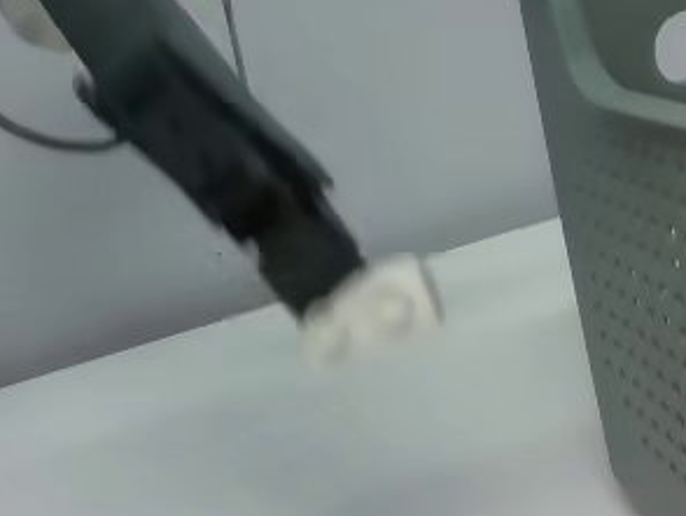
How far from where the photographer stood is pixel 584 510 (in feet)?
1.69

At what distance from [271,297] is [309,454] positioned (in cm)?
23.6

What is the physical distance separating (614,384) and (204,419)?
9.28 inches

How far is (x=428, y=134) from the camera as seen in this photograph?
32.89 inches

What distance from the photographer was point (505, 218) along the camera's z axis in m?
0.86

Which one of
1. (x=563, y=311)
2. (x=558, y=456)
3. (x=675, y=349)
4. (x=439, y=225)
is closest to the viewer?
(x=675, y=349)

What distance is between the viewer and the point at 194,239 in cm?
80.4

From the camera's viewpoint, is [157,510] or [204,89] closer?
[204,89]

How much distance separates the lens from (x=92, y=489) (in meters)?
0.61

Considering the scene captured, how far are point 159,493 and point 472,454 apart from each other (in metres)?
0.13

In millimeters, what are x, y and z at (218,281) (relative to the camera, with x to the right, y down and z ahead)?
(-72, 14, 814)

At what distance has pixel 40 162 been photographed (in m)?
0.76

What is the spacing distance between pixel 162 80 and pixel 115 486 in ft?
0.79

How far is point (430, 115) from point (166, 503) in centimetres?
33.6

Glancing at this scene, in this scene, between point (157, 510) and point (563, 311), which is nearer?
point (157, 510)

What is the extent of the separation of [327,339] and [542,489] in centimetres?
13.8

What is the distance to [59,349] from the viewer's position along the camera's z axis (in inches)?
31.13

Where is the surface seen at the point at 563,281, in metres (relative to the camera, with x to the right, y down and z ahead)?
(0.113, 0.012, 0.743)

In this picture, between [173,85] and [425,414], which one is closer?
[173,85]

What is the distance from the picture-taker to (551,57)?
1.450 ft

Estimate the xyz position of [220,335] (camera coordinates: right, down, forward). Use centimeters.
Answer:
(-6.6, 4.2, 76.2)

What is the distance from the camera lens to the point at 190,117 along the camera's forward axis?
1.388 feet

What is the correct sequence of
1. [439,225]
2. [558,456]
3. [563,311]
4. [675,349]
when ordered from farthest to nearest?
[439,225] → [563,311] → [558,456] → [675,349]
